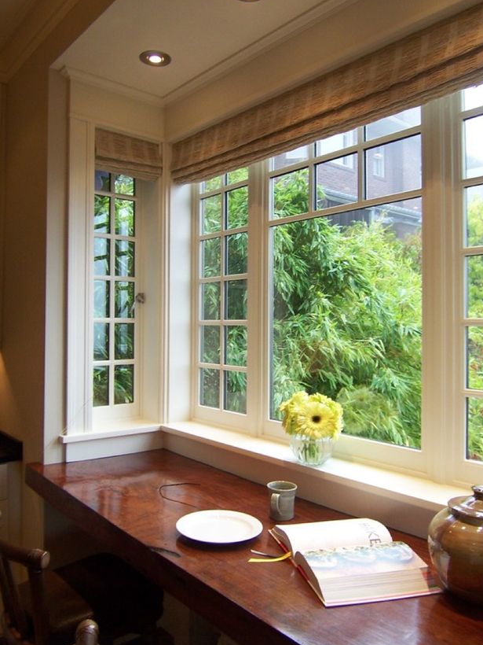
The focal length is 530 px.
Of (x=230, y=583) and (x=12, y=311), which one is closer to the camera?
(x=230, y=583)

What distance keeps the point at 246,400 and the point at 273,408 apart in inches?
6.7

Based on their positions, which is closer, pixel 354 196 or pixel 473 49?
pixel 473 49

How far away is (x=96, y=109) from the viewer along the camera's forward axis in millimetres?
2383

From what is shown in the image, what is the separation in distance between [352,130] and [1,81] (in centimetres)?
194

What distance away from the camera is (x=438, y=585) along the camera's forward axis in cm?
127

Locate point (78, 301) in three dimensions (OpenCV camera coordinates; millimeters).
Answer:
(-725, -93, 2330)

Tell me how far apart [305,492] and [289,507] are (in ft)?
0.70

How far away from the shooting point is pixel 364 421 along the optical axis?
1.88 m

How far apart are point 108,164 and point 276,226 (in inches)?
33.7

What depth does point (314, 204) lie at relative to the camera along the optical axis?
2.07 m

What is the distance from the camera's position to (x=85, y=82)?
2334mm

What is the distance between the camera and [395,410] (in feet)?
5.86

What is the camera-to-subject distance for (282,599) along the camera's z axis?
3.95 ft

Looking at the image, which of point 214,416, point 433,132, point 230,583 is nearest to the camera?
point 230,583

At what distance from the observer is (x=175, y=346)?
8.58 feet

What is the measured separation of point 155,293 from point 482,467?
1655mm

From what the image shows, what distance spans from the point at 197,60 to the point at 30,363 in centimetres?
151

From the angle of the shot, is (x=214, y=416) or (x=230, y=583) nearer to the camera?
(x=230, y=583)

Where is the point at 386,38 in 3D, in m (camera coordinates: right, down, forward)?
(0.45, -0.89, 1.66)

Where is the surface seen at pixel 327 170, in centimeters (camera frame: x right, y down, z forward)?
(33, -58, 203)

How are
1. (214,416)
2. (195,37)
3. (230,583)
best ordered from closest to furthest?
(230,583), (195,37), (214,416)

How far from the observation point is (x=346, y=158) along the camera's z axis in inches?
77.2
